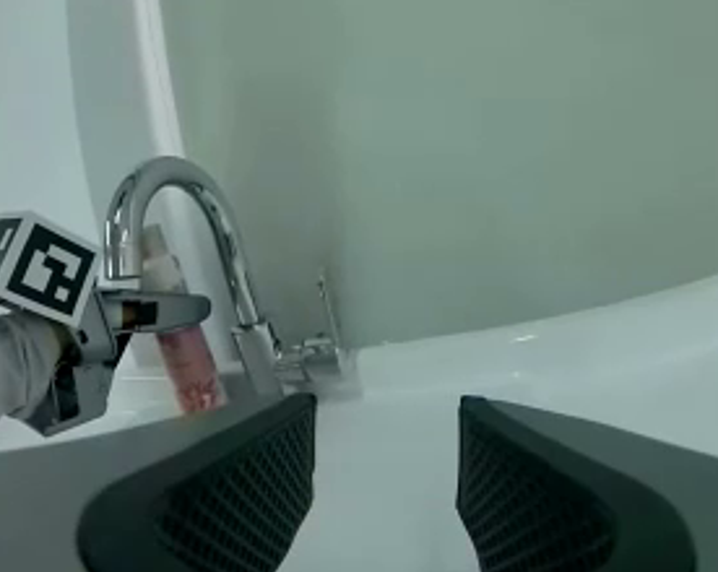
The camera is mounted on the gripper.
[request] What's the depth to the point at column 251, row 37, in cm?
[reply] 50.1 cm
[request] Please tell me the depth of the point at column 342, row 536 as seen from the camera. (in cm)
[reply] 32.6 cm
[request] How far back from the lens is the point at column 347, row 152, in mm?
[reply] 507 mm
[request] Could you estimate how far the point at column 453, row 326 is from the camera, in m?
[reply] 0.533 m
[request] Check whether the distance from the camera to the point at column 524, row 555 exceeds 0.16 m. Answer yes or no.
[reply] No
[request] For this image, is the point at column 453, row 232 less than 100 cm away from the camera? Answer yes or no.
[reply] Yes
